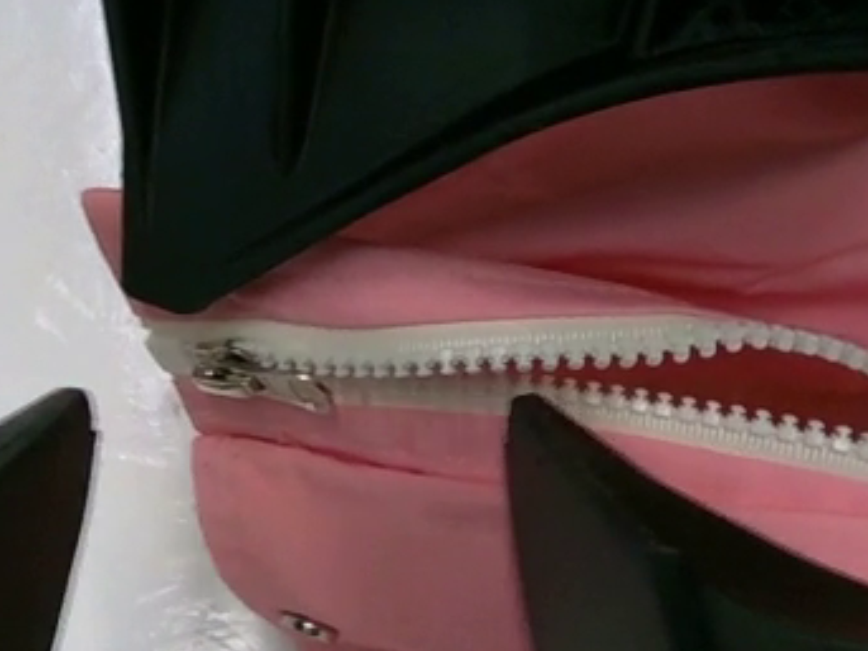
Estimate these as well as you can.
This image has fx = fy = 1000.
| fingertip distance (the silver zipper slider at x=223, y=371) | 0.9 in. |
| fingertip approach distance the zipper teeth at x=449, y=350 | 0.2 in. |
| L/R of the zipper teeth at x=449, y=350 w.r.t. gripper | Right. |
